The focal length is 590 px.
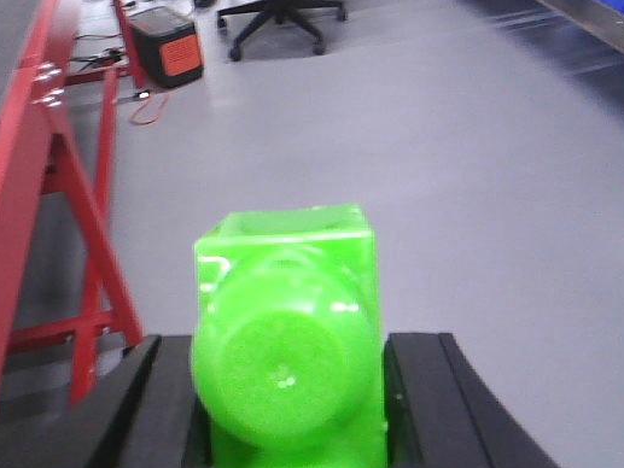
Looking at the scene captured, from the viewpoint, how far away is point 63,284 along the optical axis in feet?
5.478

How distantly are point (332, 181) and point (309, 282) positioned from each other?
1.859m

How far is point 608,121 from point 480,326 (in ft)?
3.442

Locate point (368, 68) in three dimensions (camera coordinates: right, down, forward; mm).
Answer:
(237, -699, 2494)

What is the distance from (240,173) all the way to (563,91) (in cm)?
124.8

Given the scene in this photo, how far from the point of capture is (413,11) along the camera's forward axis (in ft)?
9.485

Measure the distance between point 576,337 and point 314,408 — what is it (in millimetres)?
1519

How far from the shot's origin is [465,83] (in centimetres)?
234.5

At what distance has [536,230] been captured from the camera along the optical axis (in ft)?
5.650

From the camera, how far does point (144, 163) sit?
2089mm

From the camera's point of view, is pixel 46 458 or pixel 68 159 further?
pixel 68 159

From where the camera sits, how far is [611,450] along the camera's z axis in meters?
1.260

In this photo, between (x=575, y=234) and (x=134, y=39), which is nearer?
(x=575, y=234)

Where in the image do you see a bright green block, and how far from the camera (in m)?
(285, 327), 0.087 m

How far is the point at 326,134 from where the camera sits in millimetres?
2144

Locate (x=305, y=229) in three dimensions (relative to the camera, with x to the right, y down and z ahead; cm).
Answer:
(-0.1, -0.1, 10.8)

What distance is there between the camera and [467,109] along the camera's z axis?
2.208 meters

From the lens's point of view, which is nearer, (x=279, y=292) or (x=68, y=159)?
(x=279, y=292)
